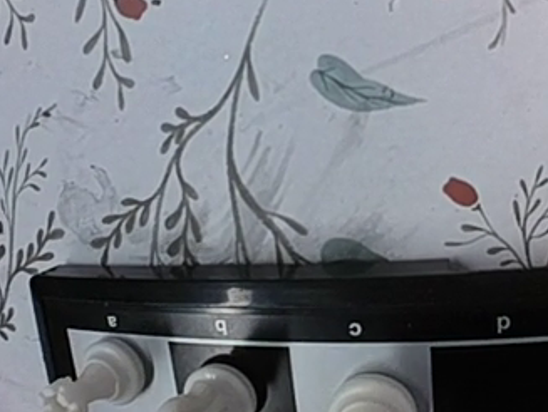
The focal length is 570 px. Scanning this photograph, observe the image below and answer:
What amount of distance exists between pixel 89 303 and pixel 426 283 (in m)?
0.086

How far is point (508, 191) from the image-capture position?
121 millimetres

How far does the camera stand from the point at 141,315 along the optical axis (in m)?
0.139

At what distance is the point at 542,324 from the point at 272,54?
0.288 feet

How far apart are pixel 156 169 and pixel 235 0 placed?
0.049 m

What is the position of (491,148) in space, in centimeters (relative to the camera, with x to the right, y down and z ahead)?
(4.9, -1.3, 12.1)

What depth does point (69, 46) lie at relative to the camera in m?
0.156

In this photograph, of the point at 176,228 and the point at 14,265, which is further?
the point at 14,265

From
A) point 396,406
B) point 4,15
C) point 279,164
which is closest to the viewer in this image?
point 396,406

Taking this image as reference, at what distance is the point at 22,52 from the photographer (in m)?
0.163

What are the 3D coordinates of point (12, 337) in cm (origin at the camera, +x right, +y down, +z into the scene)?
(-9.0, 4.6, 18.0)

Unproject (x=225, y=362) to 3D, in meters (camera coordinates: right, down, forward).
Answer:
(-0.012, 0.037, 0.133)

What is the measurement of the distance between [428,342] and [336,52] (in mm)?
69

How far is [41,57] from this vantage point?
161 mm

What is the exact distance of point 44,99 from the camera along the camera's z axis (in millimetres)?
162

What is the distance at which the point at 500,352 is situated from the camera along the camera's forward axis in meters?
0.110

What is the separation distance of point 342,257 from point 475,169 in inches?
1.48

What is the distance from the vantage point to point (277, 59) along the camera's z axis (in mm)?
136

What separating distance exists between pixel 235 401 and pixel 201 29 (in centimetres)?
9.1

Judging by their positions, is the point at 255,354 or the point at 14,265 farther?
the point at 14,265

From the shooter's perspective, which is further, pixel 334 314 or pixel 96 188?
pixel 96 188

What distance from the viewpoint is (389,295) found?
0.117 meters

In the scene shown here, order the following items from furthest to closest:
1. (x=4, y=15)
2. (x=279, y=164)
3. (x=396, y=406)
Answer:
1. (x=4, y=15)
2. (x=279, y=164)
3. (x=396, y=406)
